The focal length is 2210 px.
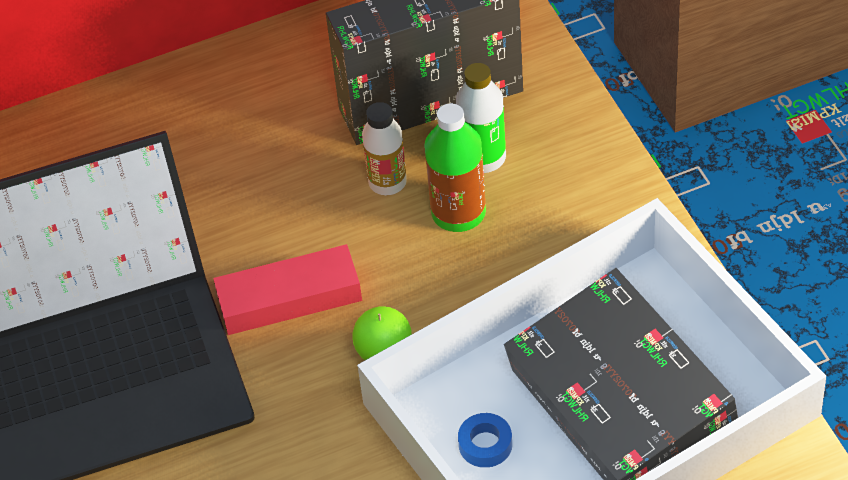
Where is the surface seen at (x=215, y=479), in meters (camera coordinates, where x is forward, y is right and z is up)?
(2.398, -0.226, -0.260)

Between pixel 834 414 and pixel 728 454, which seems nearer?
pixel 728 454

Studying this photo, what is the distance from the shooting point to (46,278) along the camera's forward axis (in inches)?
98.39

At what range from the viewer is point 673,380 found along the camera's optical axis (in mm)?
2344

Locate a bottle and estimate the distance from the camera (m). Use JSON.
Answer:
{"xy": [484, 113], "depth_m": 2.562}

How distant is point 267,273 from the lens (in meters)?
2.527

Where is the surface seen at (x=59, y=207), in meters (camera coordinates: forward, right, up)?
(2.459, -0.405, 0.036)

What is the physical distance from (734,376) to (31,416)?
778 millimetres

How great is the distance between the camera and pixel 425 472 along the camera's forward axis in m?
2.352

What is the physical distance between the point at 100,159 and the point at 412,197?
15.39 inches

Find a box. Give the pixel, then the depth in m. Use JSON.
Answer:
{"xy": [419, 54], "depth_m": 2.602}

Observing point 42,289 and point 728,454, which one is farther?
point 42,289

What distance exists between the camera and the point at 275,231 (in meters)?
2.608

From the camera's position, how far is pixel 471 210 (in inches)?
100.98

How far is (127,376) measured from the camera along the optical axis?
8.124ft

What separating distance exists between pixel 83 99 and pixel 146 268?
0.327 m

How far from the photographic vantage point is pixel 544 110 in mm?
2698

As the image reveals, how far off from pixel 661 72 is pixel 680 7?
21.3 centimetres

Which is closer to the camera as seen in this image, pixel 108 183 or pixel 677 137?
pixel 108 183
